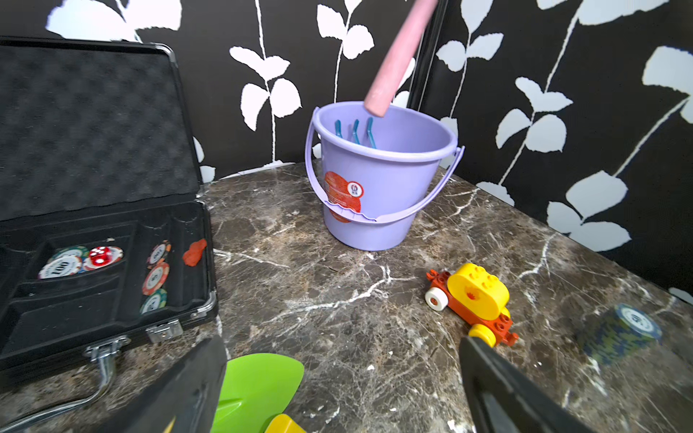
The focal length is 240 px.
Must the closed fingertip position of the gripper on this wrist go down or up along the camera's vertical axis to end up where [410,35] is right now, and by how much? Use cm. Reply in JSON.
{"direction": "up", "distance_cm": 19.9}

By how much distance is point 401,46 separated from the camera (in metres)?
0.225

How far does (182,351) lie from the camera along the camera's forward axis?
0.266m

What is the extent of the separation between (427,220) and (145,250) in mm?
480

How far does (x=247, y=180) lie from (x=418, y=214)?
374 mm

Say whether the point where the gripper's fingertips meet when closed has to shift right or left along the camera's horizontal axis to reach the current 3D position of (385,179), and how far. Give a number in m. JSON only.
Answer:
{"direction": "right", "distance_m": 0.057}

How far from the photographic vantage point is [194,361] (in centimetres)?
7.9

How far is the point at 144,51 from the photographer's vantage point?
0.325 metres

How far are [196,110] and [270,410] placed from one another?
1.584 ft

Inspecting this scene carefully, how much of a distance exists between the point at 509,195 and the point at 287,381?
0.671m

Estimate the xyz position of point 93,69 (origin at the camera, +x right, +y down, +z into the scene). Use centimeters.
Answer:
(-31.7, -16.9, 31.1)

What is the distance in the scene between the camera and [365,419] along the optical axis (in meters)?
0.236

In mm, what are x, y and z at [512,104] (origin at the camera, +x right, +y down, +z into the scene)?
(418, -239, 589)

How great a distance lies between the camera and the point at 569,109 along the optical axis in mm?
509

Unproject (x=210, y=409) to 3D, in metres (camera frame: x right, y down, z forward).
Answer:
(-0.046, 0.066, 0.086)

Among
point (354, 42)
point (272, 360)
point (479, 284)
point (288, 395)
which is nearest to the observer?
point (288, 395)

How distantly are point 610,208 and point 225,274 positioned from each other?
0.739 meters

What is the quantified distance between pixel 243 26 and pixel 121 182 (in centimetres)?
32.7

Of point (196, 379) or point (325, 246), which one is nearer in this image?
point (196, 379)

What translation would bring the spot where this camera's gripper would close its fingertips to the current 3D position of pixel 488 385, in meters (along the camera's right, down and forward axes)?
(0.047, 0.002, -0.018)

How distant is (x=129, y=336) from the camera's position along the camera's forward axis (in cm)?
24.2

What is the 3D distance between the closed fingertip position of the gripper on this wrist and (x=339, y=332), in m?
0.223

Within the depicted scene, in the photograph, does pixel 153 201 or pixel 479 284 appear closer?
pixel 479 284

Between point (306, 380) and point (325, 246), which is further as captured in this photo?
point (325, 246)

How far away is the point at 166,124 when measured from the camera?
1.194 ft

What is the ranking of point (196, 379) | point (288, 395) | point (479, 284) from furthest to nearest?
point (479, 284) > point (288, 395) > point (196, 379)

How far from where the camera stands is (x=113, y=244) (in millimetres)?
353
